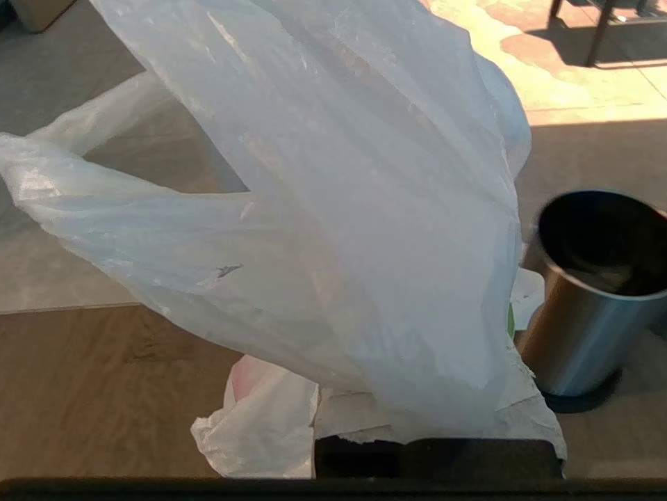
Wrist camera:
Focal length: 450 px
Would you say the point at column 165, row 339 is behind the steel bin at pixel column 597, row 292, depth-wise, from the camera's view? Yep.
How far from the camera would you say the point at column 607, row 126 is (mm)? Depth: 1215 millimeters.
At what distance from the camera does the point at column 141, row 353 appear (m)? It's 0.882 meters away.
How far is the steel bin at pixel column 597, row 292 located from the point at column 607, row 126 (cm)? The distance is about 94.3 centimeters.
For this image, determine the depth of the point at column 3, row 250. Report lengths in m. I'd say 1.114 meters.
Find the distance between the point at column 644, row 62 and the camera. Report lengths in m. Close to 1.441 meters.
